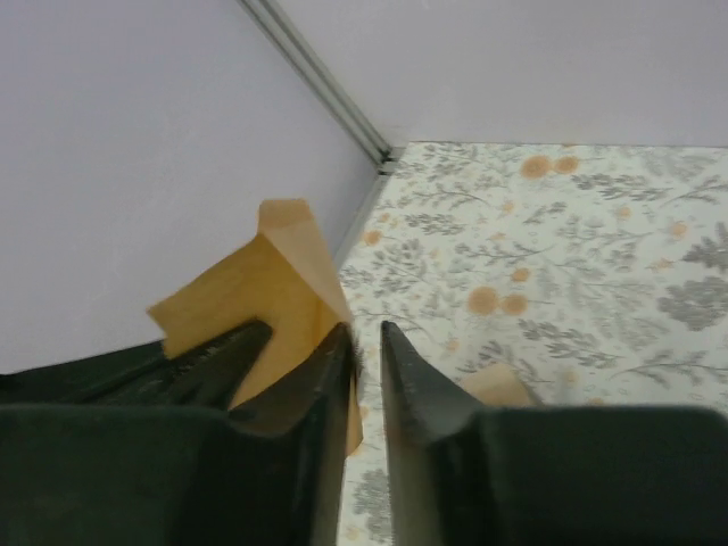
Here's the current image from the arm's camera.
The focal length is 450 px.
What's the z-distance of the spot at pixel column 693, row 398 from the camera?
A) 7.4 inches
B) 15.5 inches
B) 15.5 inches
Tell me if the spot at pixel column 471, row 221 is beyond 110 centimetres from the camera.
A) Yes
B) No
B) No
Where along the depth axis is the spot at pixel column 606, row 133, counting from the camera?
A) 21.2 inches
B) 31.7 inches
A) 21.2 inches
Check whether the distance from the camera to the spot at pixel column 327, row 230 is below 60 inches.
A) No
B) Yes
B) Yes
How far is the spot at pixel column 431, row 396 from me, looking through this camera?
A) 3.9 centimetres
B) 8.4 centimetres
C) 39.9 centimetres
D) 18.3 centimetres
B) 8.4 centimetres
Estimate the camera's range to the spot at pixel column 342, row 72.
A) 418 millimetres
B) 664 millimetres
B) 664 millimetres
